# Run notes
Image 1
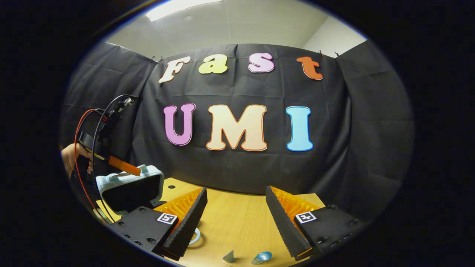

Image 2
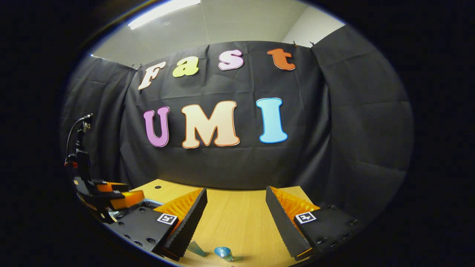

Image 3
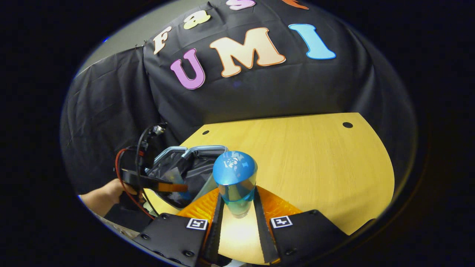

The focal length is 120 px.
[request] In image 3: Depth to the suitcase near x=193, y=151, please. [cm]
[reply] approximately 55 cm
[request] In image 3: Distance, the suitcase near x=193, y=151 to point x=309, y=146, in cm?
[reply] approximately 53 cm
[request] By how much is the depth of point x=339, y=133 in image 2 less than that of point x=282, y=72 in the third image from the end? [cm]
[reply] 12 cm
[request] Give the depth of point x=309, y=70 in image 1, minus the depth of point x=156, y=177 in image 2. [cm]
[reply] -11 cm
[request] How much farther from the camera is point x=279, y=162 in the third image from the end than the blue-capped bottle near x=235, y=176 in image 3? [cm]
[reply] 59 cm
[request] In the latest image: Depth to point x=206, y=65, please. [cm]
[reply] approximately 61 cm
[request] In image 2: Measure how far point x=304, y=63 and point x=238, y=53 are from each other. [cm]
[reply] approximately 55 cm
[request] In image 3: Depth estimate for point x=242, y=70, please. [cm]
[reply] approximately 58 cm
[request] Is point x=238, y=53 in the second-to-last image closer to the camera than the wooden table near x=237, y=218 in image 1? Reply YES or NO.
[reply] NO
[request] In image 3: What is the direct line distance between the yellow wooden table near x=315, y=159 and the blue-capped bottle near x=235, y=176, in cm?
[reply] approximately 40 cm
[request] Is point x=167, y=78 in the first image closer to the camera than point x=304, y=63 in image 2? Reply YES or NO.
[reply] NO
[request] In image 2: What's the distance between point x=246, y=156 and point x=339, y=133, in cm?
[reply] approximately 68 cm
